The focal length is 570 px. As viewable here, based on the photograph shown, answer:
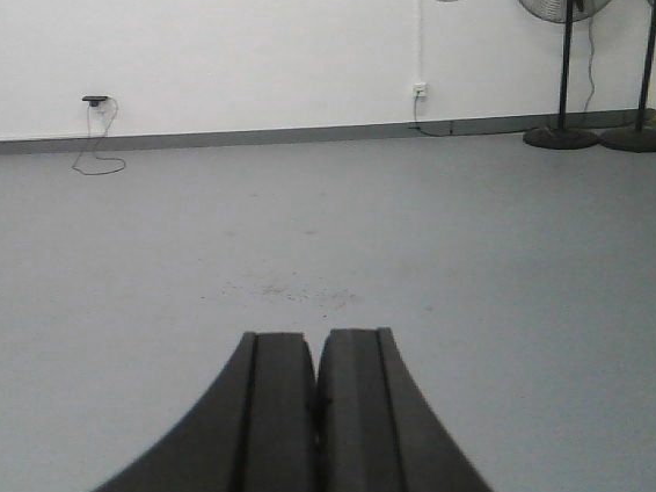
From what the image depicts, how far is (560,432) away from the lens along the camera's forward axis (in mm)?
1324

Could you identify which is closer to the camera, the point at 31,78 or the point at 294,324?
the point at 294,324

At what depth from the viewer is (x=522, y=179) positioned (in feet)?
9.218

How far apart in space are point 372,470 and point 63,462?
1423mm

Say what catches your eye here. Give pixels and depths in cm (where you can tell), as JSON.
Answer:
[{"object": "trailing cable", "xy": [116, 108]}, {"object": "white wall", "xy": [248, 41], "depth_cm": 339.0}]

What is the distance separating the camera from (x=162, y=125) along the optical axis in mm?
3628

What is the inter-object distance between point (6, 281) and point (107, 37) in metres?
1.901

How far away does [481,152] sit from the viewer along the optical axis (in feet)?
10.550

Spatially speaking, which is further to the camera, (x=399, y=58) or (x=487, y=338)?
(x=399, y=58)

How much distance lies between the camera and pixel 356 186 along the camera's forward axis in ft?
9.341

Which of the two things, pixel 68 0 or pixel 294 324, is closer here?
pixel 294 324

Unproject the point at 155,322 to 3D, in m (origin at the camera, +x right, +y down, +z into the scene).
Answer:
(-0.541, 0.238, 1.810)

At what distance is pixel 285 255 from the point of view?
2.190 metres

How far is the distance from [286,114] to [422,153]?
0.902 meters

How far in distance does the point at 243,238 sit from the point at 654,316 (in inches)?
57.34

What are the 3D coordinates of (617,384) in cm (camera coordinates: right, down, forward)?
(70.9, 33.9, 145.3)

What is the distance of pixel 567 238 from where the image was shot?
2203mm

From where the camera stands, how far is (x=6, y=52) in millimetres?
3466
